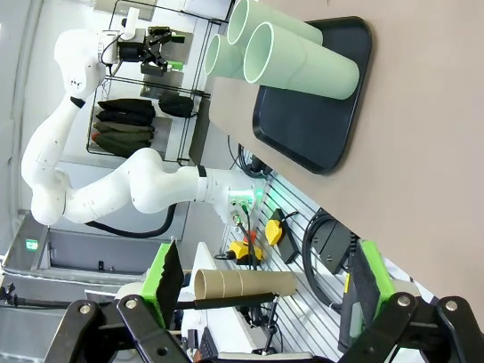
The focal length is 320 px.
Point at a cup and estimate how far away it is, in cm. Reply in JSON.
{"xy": [282, 60], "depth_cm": 39.6}
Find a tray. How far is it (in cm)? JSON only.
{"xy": [304, 126], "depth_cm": 58.3}
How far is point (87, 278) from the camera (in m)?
3.279
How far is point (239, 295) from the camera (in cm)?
69.6
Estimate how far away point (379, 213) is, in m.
0.402
